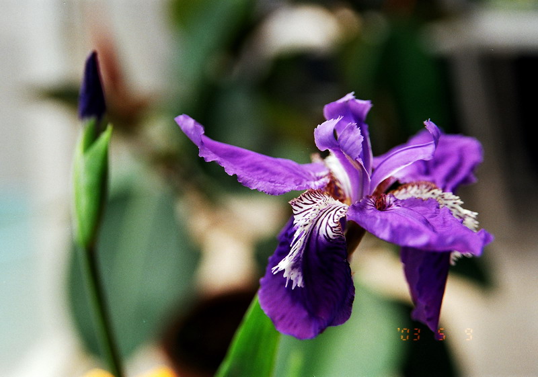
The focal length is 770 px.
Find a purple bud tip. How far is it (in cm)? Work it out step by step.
Location: (91, 91)
Edge pixels: (91, 117), (93, 51)
Span in the image = √((93 − 91)² + (117 − 51)²) = 66 px
Physical span ≈ 2.3 cm
Distance = focal length × physical span ÷ span in the image = 770 × 2.3 ÷ 66 = 26.8 cm
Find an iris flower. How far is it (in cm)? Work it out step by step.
Location: (353, 211)
Edge pixels: (205, 160), (474, 214)
Span in the image = √((474 − 205)² + (214 − 160)²) = 274 px
Physical span ≈ 8.1 cm
Distance = focal length × physical span ÷ span in the image = 770 × 8.1 ÷ 274 = 22.8 cm
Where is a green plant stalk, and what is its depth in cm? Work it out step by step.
Location: (89, 230)
Edge pixels: (87, 121), (116, 375)
Span in the image = √((116 − 87)² + (375 − 121)²) = 256 px
Physical span ≈ 8.9 cm
Distance = focal length × physical span ÷ span in the image = 770 × 8.9 ÷ 256 = 26.8 cm
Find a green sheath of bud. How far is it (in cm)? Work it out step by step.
Location: (90, 181)
Edge pixels: (83, 246), (94, 119)
Span in the image = √((94 − 83)² + (246 − 119)²) = 127 px
Physical span ≈ 4.5 cm
Distance = focal length × physical span ÷ span in the image = 770 × 4.5 ÷ 127 = 27.3 cm
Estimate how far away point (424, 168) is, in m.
0.260
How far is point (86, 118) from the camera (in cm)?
26.7
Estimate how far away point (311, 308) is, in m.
0.216
